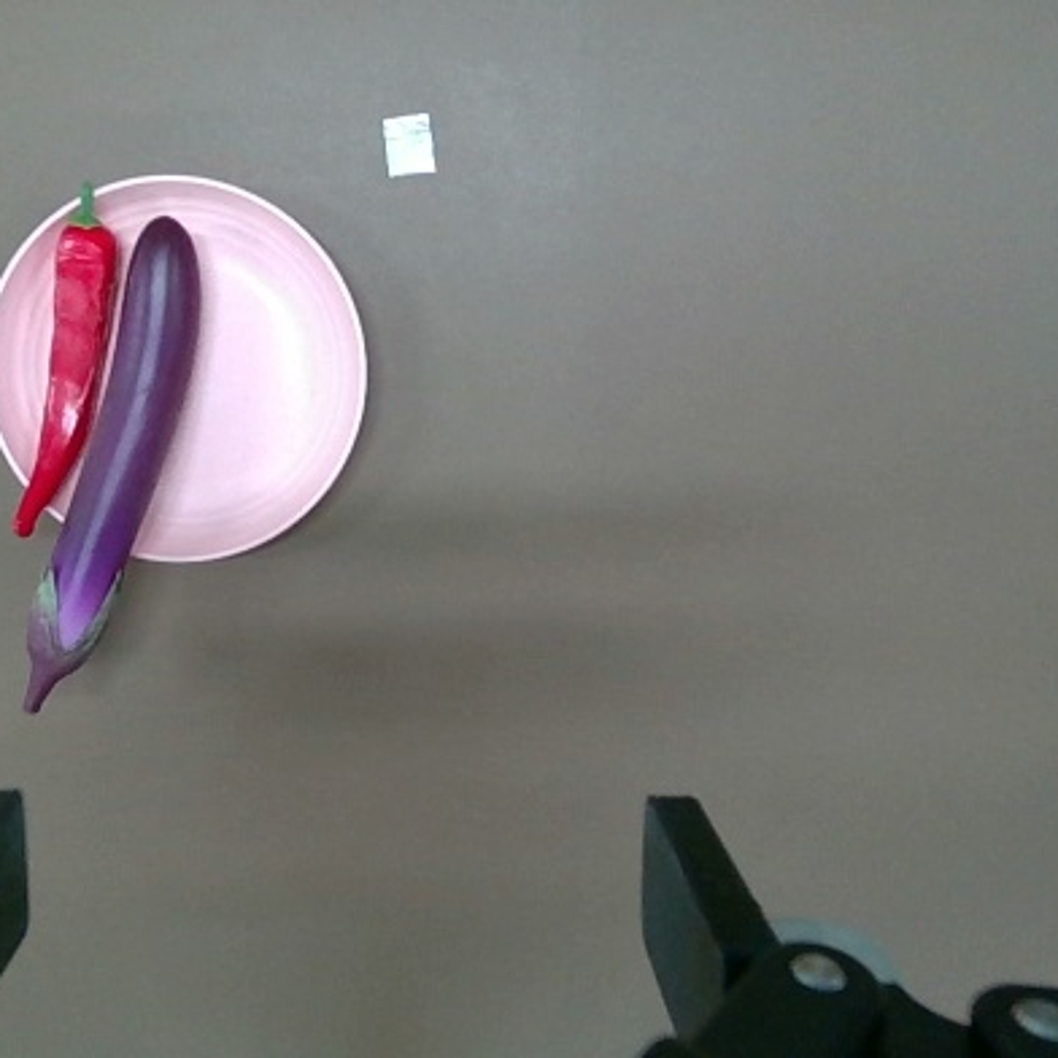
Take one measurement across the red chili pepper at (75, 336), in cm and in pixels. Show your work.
Physical span: about 14.1 cm
Endpoints: (52, 494), (93, 216)
Span in the image = sqrt((93 - 52)^2 + (494 - 216)^2) = 281 px
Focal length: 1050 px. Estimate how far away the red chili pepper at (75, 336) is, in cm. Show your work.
Distance from the camera = focal length * physical span / span in the image = 1050 * 14.1 / 281 = 52.7 cm
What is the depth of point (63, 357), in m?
0.529
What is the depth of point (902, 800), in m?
0.574
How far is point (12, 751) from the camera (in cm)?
58.8
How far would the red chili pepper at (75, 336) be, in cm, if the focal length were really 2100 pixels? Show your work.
Distance from the camera = focal length * physical span / span in the image = 2100 * 14.1 / 281 = 105.4 cm
